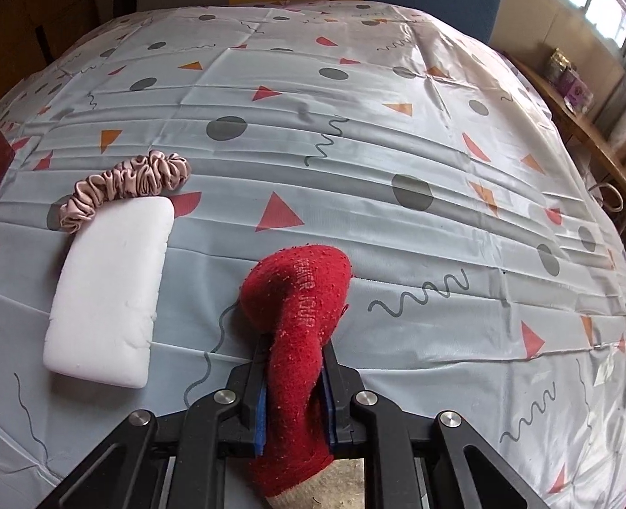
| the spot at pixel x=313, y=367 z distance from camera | 8.6cm. |
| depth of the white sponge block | 9.8cm. |
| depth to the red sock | 10.2cm. |
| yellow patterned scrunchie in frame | No. |
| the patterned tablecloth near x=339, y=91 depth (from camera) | 22.9cm. |
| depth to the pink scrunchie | 12.1cm. |
